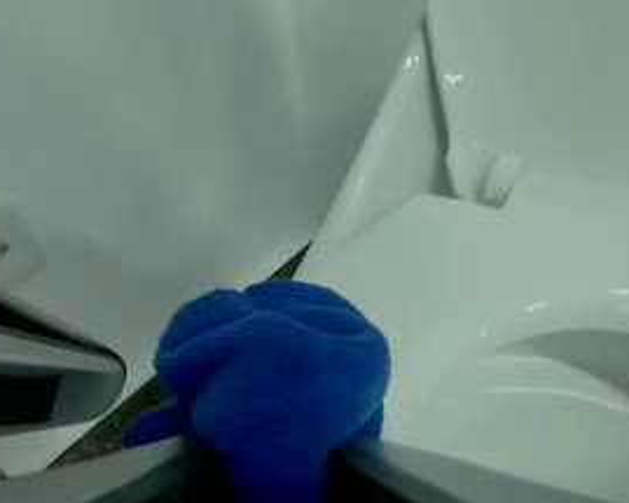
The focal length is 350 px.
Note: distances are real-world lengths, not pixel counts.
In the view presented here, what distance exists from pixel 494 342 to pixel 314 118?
659 millimetres

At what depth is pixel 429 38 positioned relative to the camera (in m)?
0.215

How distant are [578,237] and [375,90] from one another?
0.524 m

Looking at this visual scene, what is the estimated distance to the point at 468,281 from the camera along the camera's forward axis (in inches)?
6.71

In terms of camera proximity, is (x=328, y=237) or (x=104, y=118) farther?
(x=104, y=118)

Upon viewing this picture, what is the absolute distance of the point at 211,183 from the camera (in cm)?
59.3

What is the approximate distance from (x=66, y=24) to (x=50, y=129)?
136 millimetres

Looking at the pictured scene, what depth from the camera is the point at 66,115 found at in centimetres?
37.0

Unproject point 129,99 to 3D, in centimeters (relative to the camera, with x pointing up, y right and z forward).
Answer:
(21.6, -25.4, 43.2)

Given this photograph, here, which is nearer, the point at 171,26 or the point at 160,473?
the point at 160,473

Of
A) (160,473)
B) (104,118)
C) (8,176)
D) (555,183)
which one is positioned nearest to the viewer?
(160,473)

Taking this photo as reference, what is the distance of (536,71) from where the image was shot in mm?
193

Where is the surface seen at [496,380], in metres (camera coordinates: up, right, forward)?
(-0.086, 0.126, 0.223)

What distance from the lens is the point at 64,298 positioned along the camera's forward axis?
0.426 metres

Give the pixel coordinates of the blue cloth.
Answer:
[274, 363]

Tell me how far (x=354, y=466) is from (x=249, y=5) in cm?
68.0

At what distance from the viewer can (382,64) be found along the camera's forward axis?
1.889 feet

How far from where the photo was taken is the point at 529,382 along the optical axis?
0.218 metres
